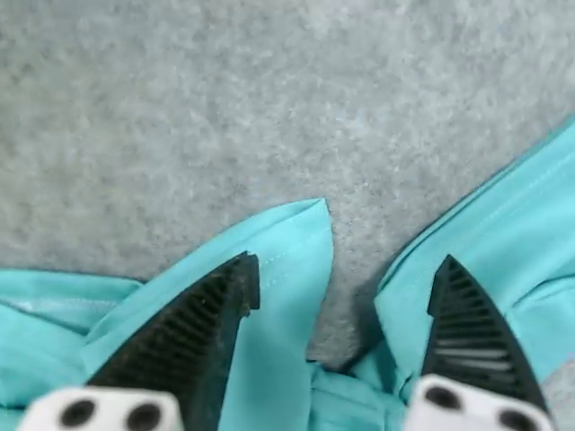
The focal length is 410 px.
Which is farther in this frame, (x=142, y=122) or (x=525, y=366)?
(x=142, y=122)

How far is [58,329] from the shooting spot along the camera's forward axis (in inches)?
6.55

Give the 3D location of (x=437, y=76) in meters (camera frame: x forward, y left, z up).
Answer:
(0.147, -0.055, 0.048)

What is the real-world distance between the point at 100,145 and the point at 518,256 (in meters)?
0.171

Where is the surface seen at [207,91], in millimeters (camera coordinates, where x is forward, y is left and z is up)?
(141, 26, 41)

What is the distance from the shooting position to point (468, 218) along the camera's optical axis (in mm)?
169

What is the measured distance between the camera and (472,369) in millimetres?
86

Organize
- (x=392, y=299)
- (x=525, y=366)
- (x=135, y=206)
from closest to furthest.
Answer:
(x=525, y=366), (x=135, y=206), (x=392, y=299)

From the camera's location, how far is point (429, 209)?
0.168 metres

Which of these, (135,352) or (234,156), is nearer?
(135,352)

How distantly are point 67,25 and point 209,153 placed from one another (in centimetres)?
5.9

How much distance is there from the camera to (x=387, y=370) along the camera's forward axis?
192mm

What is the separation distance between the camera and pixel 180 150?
0.485 feet

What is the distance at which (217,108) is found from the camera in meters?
0.143

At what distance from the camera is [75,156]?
0.145m

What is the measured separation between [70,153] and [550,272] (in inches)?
7.74

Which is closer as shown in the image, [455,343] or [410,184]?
[455,343]

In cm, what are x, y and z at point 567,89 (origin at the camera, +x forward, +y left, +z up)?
(15.4, -10.7, 4.6)

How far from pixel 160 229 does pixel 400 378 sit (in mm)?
128

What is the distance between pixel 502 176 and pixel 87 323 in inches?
7.04

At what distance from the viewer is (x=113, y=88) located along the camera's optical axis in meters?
0.137

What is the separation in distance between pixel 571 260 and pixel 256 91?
0.151 metres

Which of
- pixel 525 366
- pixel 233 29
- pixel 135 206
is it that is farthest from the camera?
pixel 135 206
